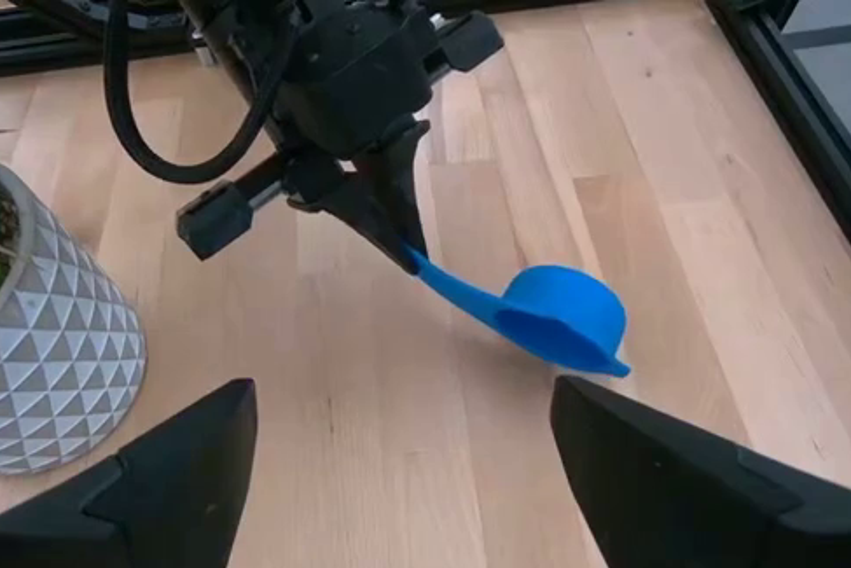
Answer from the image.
how far ahead of the gripper tips is the blue cup at [558, 315] along its axis
Give it in meters.
Answer:
0.152 m.
Horizontally speaking, is the blue cup at [558, 315] right of the tool tip? Reply YES or NO.
Answer:
YES
